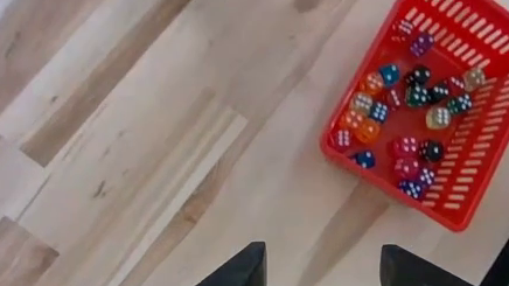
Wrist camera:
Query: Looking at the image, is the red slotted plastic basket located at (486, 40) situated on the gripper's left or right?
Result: right
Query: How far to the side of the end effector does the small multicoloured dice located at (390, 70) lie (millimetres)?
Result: right 67 mm
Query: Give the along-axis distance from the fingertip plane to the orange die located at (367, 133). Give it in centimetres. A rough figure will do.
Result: 18 cm
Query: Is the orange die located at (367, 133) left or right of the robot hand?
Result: right
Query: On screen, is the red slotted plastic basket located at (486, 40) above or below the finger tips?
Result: above
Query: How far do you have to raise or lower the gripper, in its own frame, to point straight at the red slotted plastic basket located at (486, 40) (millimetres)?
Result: up 70 mm
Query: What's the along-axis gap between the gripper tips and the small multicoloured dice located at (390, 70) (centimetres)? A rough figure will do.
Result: 21 cm
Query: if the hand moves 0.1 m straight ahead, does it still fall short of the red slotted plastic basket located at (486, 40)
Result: yes
